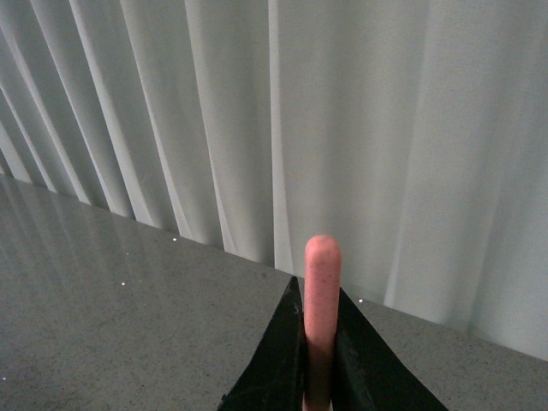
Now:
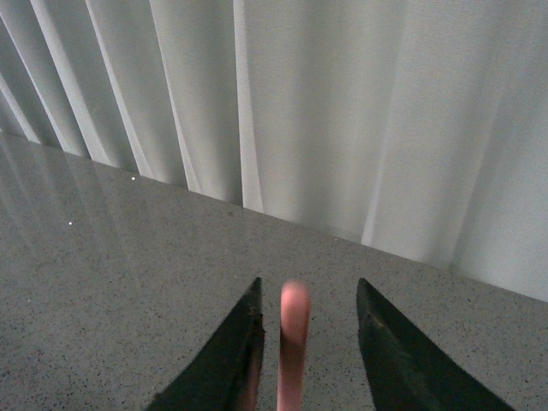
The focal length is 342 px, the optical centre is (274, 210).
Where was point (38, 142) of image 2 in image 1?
[89, 203]
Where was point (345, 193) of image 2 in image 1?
[368, 258]
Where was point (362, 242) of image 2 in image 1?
[385, 304]
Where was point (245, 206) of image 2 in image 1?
[276, 268]
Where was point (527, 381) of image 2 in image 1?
out of view
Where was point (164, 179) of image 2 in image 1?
[203, 240]
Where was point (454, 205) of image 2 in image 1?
[467, 274]
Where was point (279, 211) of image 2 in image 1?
hidden
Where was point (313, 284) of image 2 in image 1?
hidden
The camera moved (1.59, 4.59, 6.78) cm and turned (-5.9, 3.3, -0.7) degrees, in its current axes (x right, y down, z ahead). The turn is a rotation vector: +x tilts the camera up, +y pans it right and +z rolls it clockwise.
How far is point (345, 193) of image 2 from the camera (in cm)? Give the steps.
In image 1: (368, 258)
Lens distortion: small
Without the rotation = (368, 258) rotated by (5.9, -3.3, 0.7) degrees = (346, 223)
Shift in y = 223 - 193 = 30 px
Pixels from centre = 223 - 210 = 13 px
Depth = (focal length * move down - pixels from centre * move ahead) / shift = (342 * 4.59 - 13 * 6.78) / 30 = (1569.78 - 88.14) / 30 = 1481.64 / 30 = 49.4 cm
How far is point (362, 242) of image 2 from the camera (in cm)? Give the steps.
In image 1: (385, 304)
Lens distortion: small
Without the rotation = (385, 304) rotated by (5.9, -3.3, 0.7) degrees = (360, 267)
Shift in y = 267 - 242 = 25 px
Pixels from centre = 267 - 210 = 57 px
Depth = (focal length * move down - pixels from centre * move ahead) / shift = (342 * 4.59 - 57 * 6.78) / 25 = (1569.78 - 386.46) / 25 = 1183.32 / 25 = 47.3 cm
